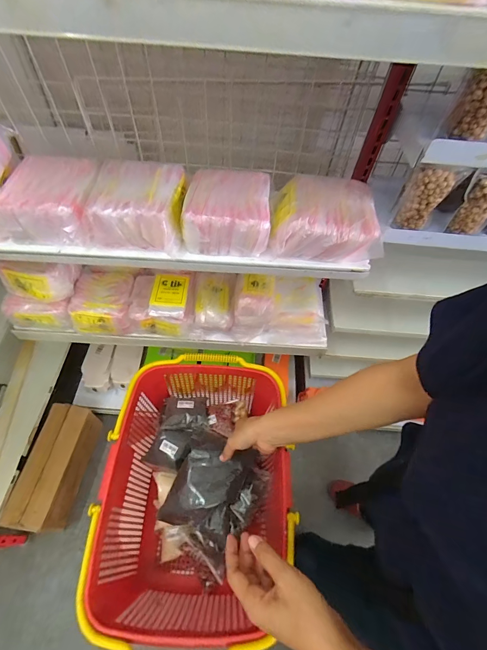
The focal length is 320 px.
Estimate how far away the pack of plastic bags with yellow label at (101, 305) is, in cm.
88.5
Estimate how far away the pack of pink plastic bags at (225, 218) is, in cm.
63.3
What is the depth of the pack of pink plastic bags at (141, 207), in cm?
62.1
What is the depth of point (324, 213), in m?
0.586
